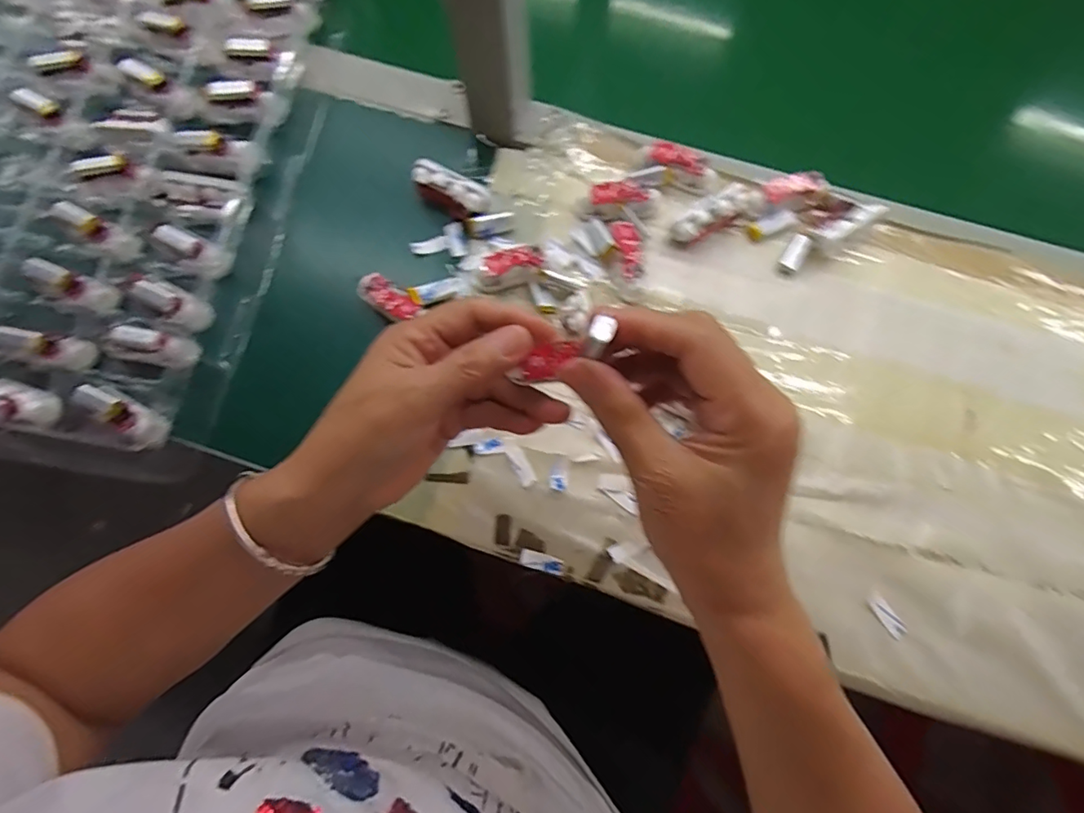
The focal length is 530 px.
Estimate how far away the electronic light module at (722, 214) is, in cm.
39.5
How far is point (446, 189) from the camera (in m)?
0.394
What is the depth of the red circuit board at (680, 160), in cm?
39.9
